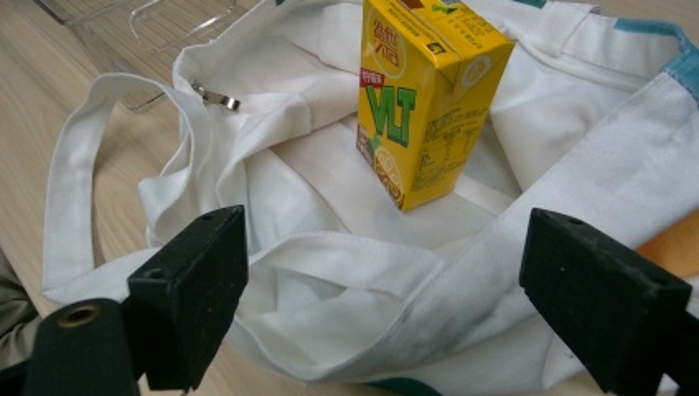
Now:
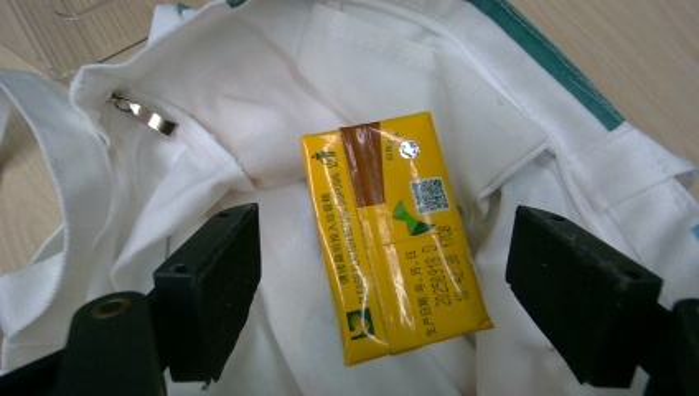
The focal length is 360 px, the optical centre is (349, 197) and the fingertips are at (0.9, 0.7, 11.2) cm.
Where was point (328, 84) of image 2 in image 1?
[345, 56]
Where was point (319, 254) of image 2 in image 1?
[369, 168]
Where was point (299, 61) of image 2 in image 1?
[319, 51]
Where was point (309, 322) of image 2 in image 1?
[378, 219]
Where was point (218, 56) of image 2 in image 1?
[259, 60]
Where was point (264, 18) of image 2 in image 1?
[288, 30]
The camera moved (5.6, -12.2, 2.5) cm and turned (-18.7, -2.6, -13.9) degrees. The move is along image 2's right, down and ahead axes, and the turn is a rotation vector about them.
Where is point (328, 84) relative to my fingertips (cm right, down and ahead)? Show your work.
Same point in image 1: (345, 56)
Lens distortion: small
Corrected for the turn = (345, 56) rotated by (18.7, 2.6, 13.9) degrees = (420, -99)
Parallax in y = -99 - 84 = -183 px
Pixels from centre = -99 - 197 = -296 px
Depth = (focal length · move down - pixels from centre · move ahead) / parallax = (360 · (-12.2) - (-296) · 2.5) / (-183) = (-4392 - (-740)) / (-183) = -3652 / (-183) = 20.0 cm
Right of the camera = (x - centre x) · depth / focal length = (328 - 349) · 20.0 / 360 = -1.2 cm
Down from the camera = (y - centre y) · depth / focal length = (84 - 197) · 20.0 / 360 = -6.3 cm
Offset = (right, down, depth) - fingertips = (-1.2, -6.3, 20.0) - (0.9, 0.7, 11.2) = (-2.1, -7.0, 8.8) cm
Between the fingers? no
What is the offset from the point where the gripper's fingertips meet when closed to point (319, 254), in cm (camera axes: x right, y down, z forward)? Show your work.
Same point in image 1: (369, 168)
Lens distortion: small
Corrected for the turn = (369, 168) rotated by (18.7, 2.6, 13.9) degrees = (410, 51)
Parallax in y = 51 - 254 = -203 px
Pixels from centre = 51 - 197 = -146 px
Depth = (focal length · move down - pixels from centre · move ahead) / parallax = (360 · (-12.2) - (-146) · 2.5) / (-203) = (-4392 - (-365)) / (-203) = -4027 / (-203) = 19.8 cm
Right of the camera = (x - centre x) · depth / focal length = (319 - 349) · 19.8 / 360 = -1.6 cm
Down from the camera = (y - centre y) · depth / focal length = (254 - 197) · 19.8 / 360 = 3.1 cm
Offset = (right, down, depth) - fingertips = (-1.6, 3.1, 19.8) - (0.9, 0.7, 11.2) = (-2.5, 2.4, 8.6) cm
Between the fingers? no
